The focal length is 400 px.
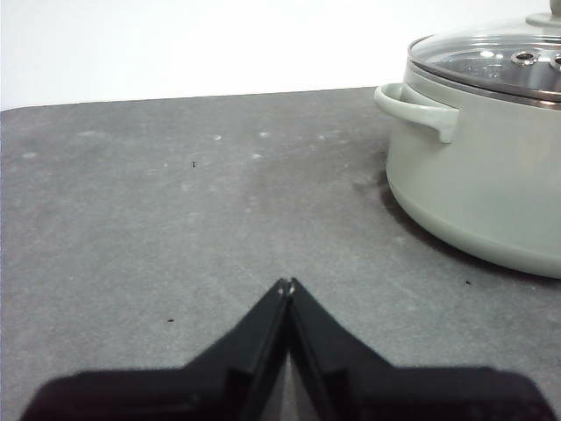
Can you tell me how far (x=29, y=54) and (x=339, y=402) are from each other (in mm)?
770

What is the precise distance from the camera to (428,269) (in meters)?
0.313

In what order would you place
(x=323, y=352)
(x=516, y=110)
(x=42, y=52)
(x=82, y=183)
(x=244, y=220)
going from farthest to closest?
(x=42, y=52) → (x=82, y=183) → (x=244, y=220) → (x=516, y=110) → (x=323, y=352)

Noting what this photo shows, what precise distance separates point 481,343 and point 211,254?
0.208 meters

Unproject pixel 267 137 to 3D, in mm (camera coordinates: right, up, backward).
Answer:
(-26, 101, -544)

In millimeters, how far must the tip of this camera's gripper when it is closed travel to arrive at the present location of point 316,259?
195

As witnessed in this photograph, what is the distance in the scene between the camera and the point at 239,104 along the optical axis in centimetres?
66.2

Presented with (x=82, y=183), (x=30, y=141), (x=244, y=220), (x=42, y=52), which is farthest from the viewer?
(x=42, y=52)

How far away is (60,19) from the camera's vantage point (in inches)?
24.43

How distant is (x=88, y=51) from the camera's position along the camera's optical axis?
2.131ft

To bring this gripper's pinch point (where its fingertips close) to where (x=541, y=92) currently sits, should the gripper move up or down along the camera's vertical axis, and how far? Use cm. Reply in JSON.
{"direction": "up", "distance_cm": 9.5}

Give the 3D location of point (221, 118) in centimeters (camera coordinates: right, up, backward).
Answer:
(-10.0, 14.1, -60.8)

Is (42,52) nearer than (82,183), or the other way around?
(82,183)

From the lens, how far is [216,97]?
0.692 meters

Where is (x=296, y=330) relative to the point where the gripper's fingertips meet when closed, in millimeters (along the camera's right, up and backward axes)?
(2, -3, 34)

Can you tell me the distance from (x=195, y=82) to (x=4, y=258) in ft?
1.487

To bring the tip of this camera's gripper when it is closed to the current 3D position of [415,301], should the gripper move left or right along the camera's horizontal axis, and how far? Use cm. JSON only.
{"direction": "right", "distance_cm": 9.1}

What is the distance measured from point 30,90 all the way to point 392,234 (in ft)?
2.137

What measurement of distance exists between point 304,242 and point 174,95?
18.66 inches

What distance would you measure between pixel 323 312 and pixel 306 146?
426 mm

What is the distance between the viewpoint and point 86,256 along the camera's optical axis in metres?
0.333

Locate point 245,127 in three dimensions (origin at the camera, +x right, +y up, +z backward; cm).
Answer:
(-6.0, 12.0, -57.4)

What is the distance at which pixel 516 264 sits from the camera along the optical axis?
283mm

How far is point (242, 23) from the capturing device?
0.651m

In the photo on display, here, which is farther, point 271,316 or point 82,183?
point 82,183

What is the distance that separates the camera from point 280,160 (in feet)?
1.580

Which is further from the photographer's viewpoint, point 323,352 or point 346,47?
point 346,47
